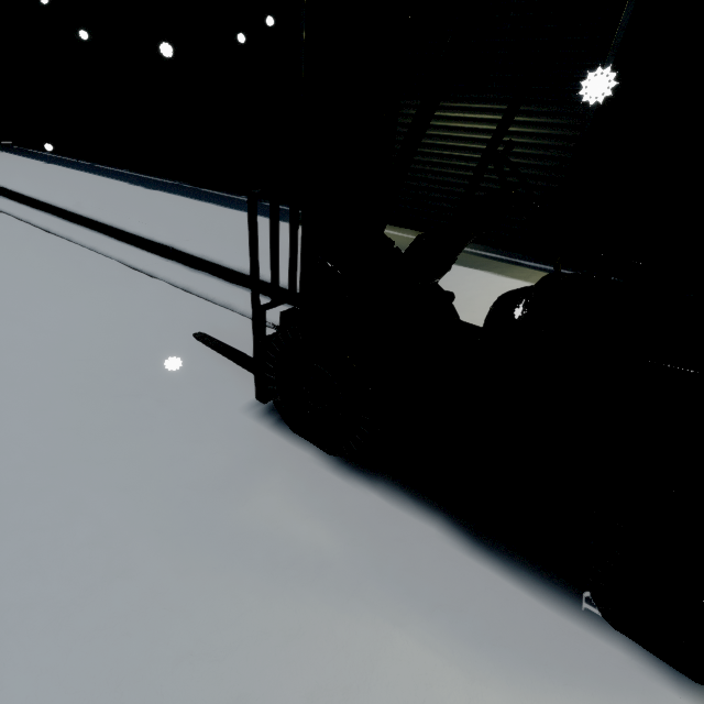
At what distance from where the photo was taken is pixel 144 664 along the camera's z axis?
1.15m

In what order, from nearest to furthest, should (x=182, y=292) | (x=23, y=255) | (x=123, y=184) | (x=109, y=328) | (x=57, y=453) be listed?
(x=57, y=453) → (x=109, y=328) → (x=182, y=292) → (x=23, y=255) → (x=123, y=184)

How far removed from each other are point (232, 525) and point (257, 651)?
0.50m

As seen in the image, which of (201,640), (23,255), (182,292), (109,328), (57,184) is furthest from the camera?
(57,184)

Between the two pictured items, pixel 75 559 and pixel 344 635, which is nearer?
pixel 344 635

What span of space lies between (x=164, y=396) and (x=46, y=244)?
4082 millimetres

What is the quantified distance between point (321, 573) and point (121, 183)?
995cm

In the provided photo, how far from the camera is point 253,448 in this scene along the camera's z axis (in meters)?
1.98

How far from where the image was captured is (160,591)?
4.36 feet

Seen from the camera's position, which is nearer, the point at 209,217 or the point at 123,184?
the point at 209,217

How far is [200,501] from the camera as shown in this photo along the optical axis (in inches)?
65.9

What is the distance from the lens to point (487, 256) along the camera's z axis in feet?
18.3

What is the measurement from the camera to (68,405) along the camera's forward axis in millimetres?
2135

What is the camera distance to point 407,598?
1.39 meters

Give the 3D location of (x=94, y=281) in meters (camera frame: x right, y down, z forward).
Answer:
(-2.77, -0.76, 3.78)

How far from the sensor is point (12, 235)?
16.0 feet

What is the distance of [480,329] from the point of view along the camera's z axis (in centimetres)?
211

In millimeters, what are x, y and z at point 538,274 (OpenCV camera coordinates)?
(2613, -1087, 4934)

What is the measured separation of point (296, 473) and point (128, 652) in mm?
901

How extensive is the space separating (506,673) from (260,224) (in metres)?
6.03

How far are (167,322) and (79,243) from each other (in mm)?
2808

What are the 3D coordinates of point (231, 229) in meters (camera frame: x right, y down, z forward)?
(-1.84, -1.87, 5.38)

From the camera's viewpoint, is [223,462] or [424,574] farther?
[223,462]
